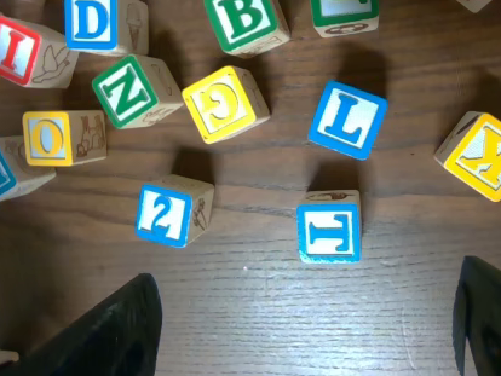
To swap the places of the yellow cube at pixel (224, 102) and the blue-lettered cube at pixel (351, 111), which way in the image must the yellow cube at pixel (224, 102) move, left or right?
right
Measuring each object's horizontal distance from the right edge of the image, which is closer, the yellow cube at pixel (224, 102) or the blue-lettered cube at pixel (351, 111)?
the blue-lettered cube
